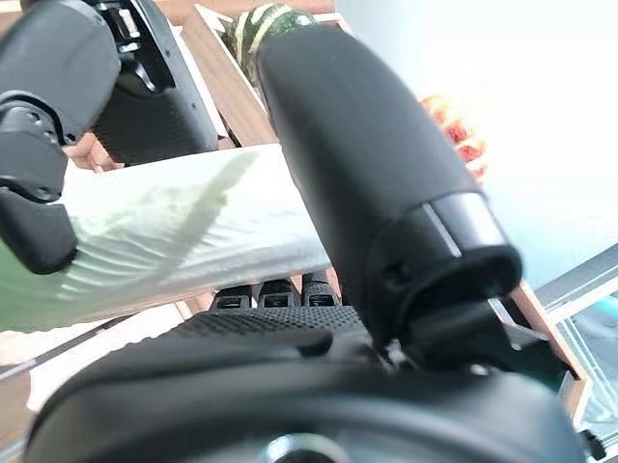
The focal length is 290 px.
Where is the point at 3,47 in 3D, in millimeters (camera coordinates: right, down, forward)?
(-104, -60, 98)

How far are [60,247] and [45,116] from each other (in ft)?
0.162

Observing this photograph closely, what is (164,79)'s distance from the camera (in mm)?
163

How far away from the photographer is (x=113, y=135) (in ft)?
0.595

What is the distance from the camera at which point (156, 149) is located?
0.627 feet

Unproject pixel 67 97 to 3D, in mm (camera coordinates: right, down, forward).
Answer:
(-94, -49, 114)

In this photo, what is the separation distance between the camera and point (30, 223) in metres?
0.103

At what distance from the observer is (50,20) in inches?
4.35

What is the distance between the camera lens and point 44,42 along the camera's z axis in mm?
109

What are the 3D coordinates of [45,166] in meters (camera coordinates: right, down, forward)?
(-0.095, -0.021, 0.106)

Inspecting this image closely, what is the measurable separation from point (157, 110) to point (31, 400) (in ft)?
1.038

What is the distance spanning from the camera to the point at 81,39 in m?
0.121

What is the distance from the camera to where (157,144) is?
0.183 m

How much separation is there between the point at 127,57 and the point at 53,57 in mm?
50

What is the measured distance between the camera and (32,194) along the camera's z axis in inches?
4.03
